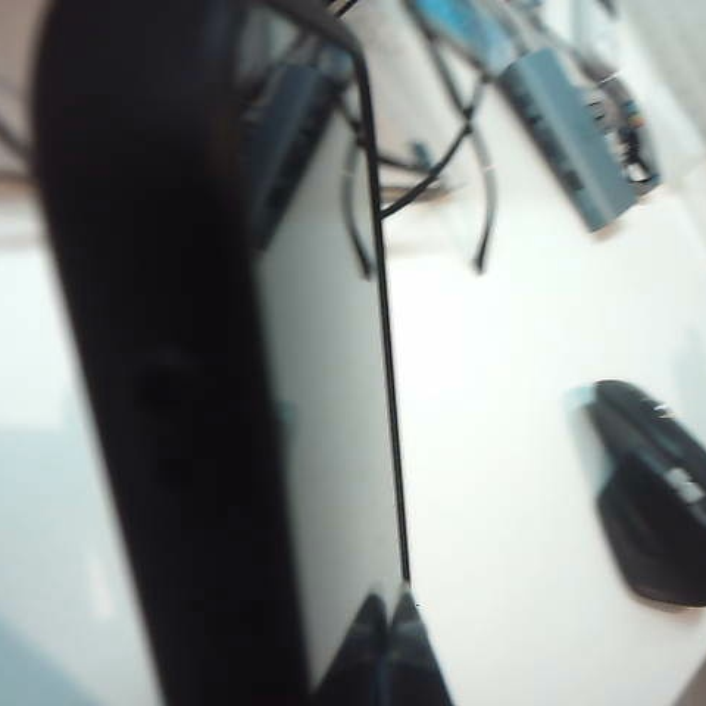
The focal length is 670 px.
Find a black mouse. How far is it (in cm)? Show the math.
Position in the image: (662, 502)
Edges: (654, 399), (680, 606)
Span in pixels = √((680 − 654)² + (606 − 399)²) = 209 px
Real span ≈ 10.0 cm
Distance from the camera = focal length × real span ÷ span in pixels = 670 × 10.0 ÷ 209 = 32.1 cm
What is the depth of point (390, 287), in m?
0.29
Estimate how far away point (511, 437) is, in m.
0.31
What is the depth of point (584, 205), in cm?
44.4
